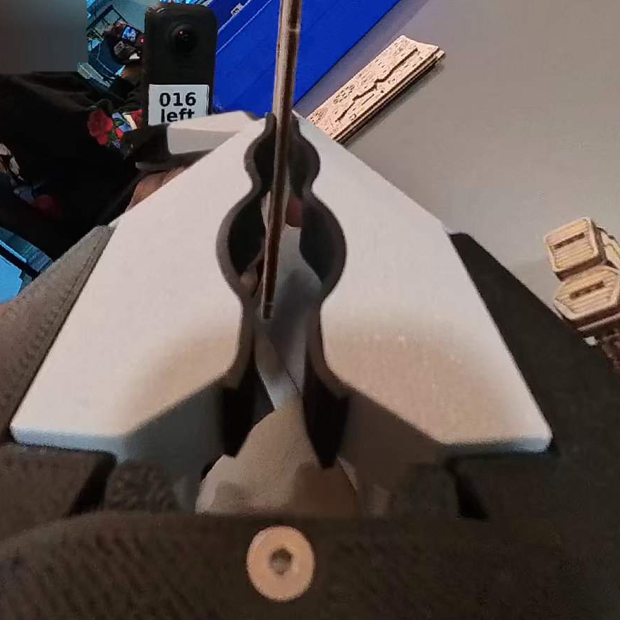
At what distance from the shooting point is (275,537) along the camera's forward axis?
0.059 m

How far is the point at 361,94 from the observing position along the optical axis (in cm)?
44.4

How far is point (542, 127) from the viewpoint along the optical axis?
0.908ft

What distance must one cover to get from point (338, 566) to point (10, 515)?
1.29 inches

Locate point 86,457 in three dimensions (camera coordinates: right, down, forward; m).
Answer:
(-0.025, 0.015, 0.067)

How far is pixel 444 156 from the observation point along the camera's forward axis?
0.323m

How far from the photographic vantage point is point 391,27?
1.795 ft

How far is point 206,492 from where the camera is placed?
0.961 ft

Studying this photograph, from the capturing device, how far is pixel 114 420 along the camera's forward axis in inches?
2.75

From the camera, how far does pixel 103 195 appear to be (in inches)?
47.01

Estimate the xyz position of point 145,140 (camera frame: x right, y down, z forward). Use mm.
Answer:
(-82, -86, 266)

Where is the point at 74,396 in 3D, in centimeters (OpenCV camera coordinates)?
(-2.8, 0.9, 7.1)

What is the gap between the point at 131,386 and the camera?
0.239 feet

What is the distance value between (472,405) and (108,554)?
0.042m
